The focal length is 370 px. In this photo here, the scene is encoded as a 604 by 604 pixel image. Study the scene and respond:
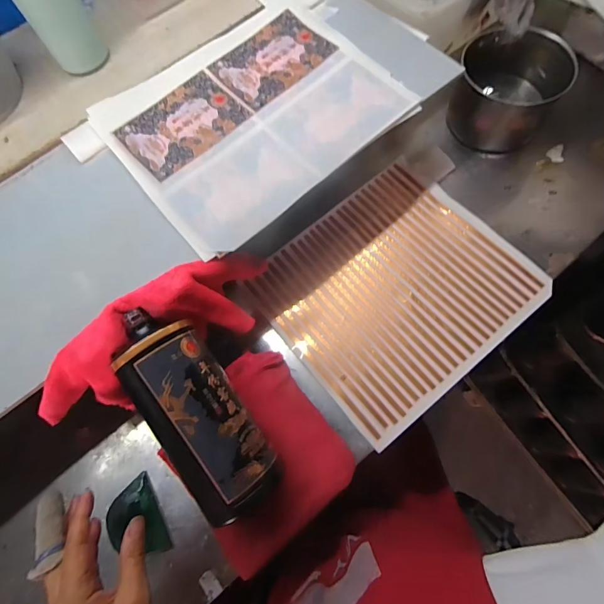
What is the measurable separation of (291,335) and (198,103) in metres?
0.300

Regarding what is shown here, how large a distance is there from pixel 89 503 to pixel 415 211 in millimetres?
491

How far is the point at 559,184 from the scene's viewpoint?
1.674ft

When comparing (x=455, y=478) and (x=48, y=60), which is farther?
(x=455, y=478)

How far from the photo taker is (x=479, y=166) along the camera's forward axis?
532 mm

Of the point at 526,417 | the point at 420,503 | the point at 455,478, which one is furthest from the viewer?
the point at 455,478

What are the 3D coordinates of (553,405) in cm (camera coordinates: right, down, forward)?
(47.6, 19.7, 70.0)

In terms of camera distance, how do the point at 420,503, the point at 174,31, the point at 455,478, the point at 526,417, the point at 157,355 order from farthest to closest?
the point at 455,478, the point at 526,417, the point at 174,31, the point at 420,503, the point at 157,355

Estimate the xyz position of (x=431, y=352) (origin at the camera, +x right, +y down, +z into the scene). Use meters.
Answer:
(0.155, 0.061, 0.443)

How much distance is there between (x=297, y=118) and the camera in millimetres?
422

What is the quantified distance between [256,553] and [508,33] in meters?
0.700

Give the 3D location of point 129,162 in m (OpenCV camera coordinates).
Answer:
(-0.194, -0.156, 0.415)

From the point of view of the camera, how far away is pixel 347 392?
0.431m

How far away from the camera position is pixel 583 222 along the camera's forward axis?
48.6 centimetres

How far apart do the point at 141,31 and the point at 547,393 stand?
2.924 feet

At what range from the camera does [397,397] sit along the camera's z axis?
427 mm

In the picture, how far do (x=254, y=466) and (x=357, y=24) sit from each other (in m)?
0.530

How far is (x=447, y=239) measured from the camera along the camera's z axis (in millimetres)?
491

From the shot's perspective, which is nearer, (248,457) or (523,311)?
(248,457)

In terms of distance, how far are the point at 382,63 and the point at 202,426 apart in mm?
462

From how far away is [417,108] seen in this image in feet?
1.377

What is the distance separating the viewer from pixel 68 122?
1.436 ft

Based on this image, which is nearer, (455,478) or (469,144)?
(469,144)
